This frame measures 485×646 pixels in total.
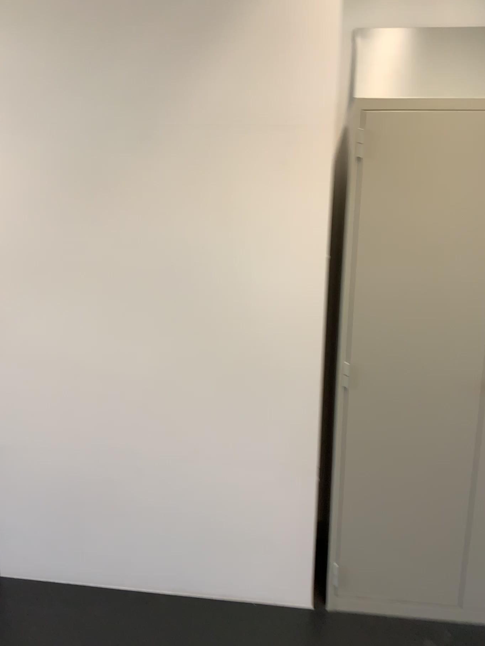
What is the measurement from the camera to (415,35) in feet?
7.29

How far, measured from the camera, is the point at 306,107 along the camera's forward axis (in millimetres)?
1883

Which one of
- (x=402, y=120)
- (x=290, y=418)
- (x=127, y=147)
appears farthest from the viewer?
(x=290, y=418)

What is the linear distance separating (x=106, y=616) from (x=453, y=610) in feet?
4.31

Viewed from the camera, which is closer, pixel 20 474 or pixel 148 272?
pixel 148 272

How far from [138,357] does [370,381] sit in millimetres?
859

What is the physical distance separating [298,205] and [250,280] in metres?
0.31

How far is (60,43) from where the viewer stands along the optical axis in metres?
1.94

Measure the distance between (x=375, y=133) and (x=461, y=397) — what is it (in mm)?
957

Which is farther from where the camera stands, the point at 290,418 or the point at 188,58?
the point at 290,418

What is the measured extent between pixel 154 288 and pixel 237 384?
467mm

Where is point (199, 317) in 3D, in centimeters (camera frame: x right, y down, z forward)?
(-16, -2, 208)

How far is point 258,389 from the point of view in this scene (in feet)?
6.94

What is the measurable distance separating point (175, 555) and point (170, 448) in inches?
17.9

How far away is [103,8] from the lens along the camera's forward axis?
1902 mm

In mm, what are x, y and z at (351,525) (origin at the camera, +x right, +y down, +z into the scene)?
(411, 762, 2160)

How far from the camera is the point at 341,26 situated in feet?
6.19

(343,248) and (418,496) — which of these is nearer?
(343,248)

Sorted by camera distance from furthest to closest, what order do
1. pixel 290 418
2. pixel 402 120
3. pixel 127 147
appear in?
pixel 290 418, pixel 127 147, pixel 402 120

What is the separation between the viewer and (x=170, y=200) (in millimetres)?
2009

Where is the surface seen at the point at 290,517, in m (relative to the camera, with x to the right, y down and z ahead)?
(0.18, 0.75, 2.20)

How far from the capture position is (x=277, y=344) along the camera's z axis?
2.07 m

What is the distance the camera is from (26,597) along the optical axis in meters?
2.28
